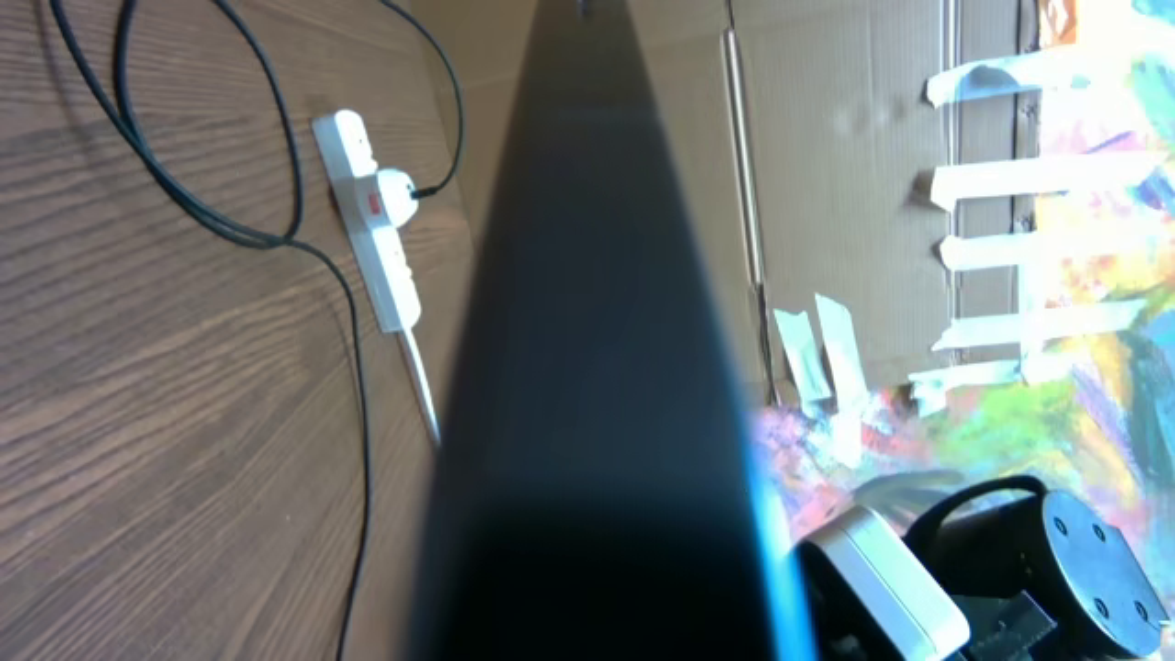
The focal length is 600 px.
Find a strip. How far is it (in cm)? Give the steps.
Position in the image: (1107, 318)
Edge pixels: (943, 335), (1136, 315)
Span in the image = √((1136 − 943)² + (335 − 315)²) = 194 px
True span ≈ 30.8 cm
Depth = focal length × true span / span in the image = 600 × 30.8 / 194 = 95.3 cm
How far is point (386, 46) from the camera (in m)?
0.724
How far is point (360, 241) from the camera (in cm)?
54.8
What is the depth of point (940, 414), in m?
1.057
